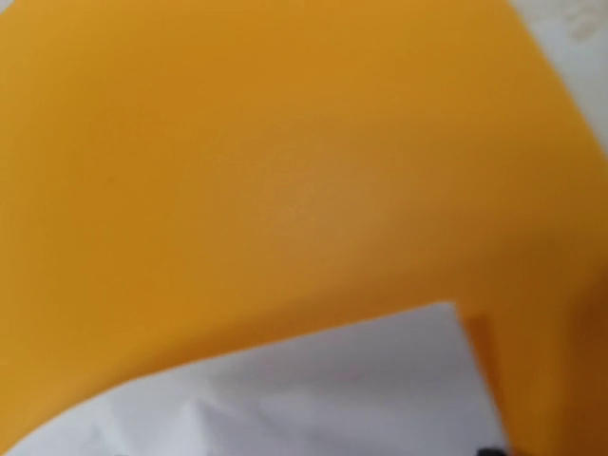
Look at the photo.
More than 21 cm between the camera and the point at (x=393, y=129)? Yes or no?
No.
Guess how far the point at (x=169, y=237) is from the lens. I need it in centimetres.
13.3
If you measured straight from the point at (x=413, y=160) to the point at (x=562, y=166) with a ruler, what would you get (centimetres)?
3.3
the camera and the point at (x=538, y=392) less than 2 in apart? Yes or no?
No.
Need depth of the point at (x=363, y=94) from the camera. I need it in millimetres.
115
